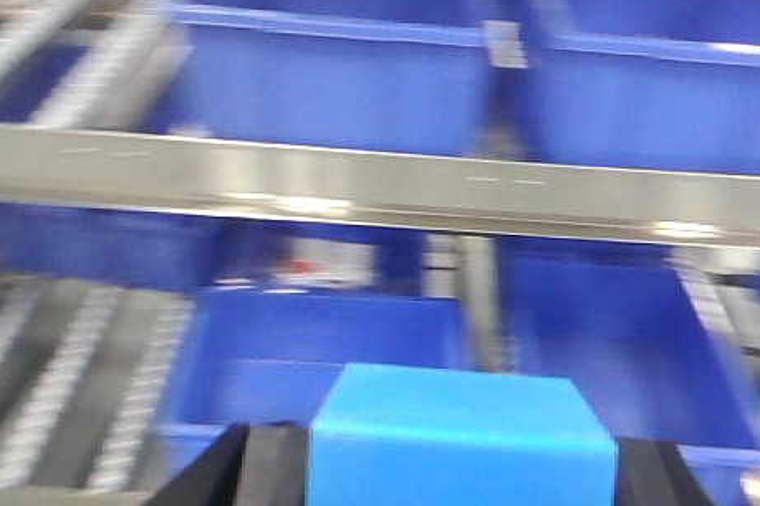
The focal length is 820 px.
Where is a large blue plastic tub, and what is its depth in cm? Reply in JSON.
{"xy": [346, 50], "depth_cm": 90.6}
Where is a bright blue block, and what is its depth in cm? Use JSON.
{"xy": [461, 488], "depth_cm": 9.7}
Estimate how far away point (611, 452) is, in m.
0.097
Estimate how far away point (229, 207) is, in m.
0.976
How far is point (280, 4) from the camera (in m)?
1.302
